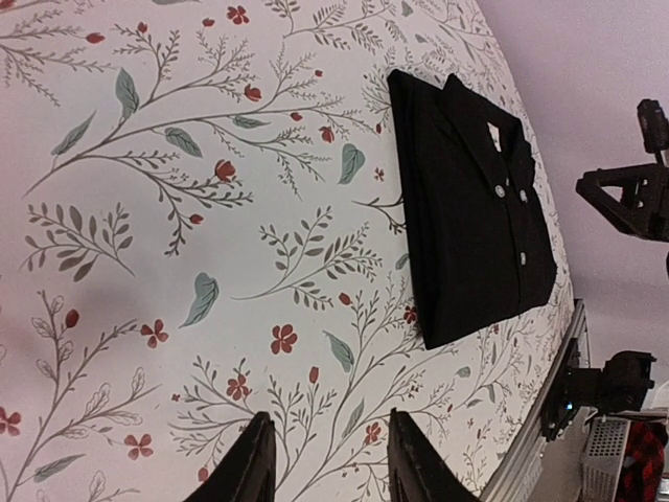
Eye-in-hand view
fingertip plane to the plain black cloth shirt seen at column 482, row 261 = 190 millimetres.
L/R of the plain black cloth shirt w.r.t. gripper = Right.
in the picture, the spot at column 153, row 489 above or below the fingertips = Below.
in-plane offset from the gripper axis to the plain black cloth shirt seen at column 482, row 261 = 128 millimetres to the right, 48 millimetres down.
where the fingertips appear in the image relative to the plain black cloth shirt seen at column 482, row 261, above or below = Below.
